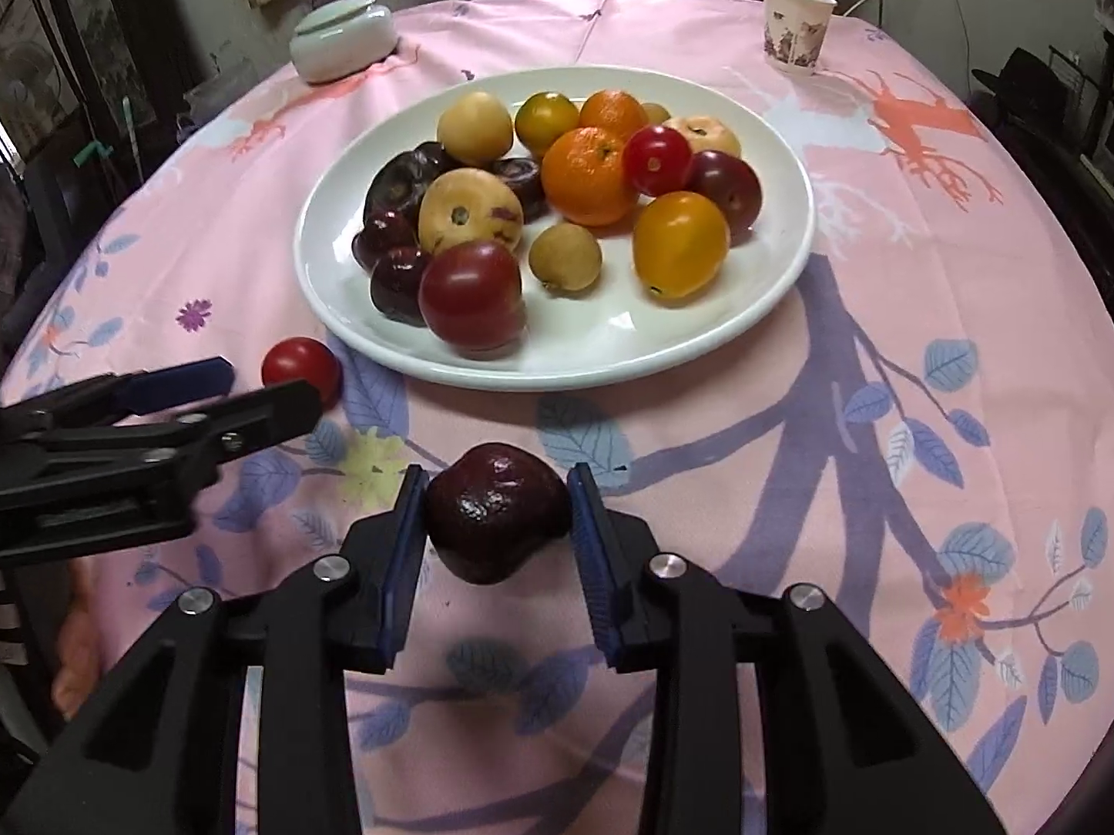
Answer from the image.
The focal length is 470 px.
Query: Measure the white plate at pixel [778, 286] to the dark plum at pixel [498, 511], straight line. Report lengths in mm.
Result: 120 millimeters
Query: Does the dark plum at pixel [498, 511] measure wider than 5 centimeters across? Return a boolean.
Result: false
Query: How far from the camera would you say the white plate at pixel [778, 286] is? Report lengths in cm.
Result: 14.3 centimeters
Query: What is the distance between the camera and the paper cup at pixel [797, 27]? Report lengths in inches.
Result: 10.9 inches
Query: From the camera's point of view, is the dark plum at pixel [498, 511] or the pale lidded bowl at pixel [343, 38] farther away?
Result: the pale lidded bowl
